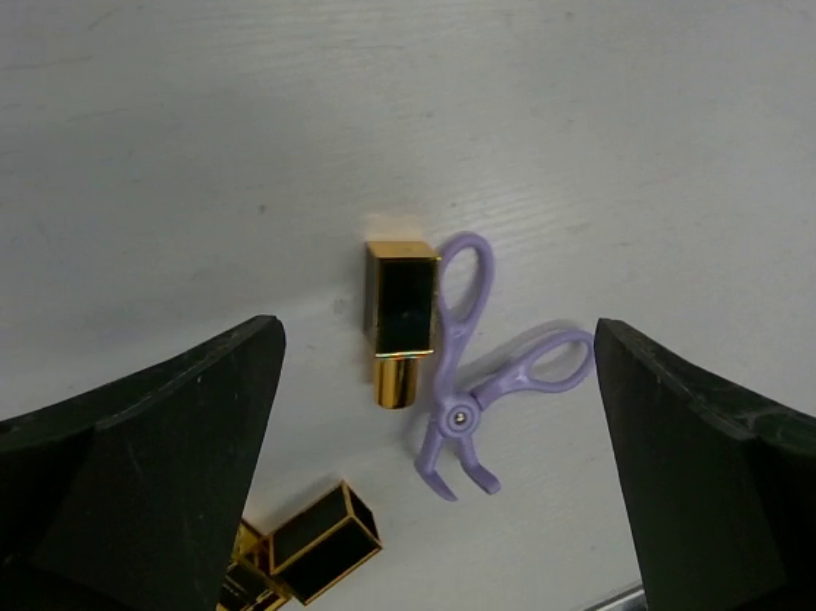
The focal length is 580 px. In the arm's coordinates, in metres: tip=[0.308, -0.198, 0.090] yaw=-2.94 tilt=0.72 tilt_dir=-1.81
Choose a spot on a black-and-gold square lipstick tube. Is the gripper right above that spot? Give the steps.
Black-and-gold square lipstick tube: pixel (398, 301)
Where the gripper would land: (389, 281)
Error right in the picture ≈ 0.003 m
Error up in the picture ≈ -0.008 m
Picture right, in the arm's axes = (cos(yaw), sin(yaw)) = (cos(-2.94), sin(-2.94)) = (-0.980, -0.200)
Picture up, in the arm's axes = (-sin(yaw), cos(yaw)) = (0.200, -0.980)
Move = error right × picture right + error up × picture up = 0.003 × (-0.980, -0.200) + (-0.008) × (0.200, -0.980) = (-0.005, 0.007) m
Target = tip + move = (0.308, -0.198) + (-0.005, 0.007) = (0.303, -0.191) m
Distance to move = √((-0.005)² + 0.007²) = 0.009 m
Lined up (within 0.02 m)? 0.009 < 0.02, so yes
